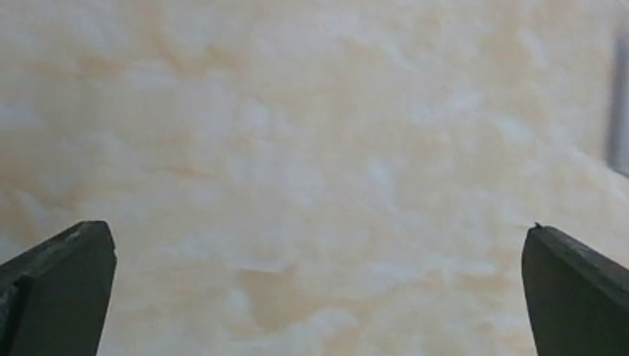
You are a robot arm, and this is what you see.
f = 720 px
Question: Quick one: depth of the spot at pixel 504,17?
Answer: Around 40 centimeters.

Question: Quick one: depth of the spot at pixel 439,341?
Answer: Around 33 centimeters.

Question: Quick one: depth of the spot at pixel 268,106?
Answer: Around 33 centimeters.

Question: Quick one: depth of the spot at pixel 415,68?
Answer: Around 37 centimeters.

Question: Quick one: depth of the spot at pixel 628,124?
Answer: Around 41 centimeters.

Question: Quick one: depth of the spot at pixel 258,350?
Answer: Around 30 centimeters.

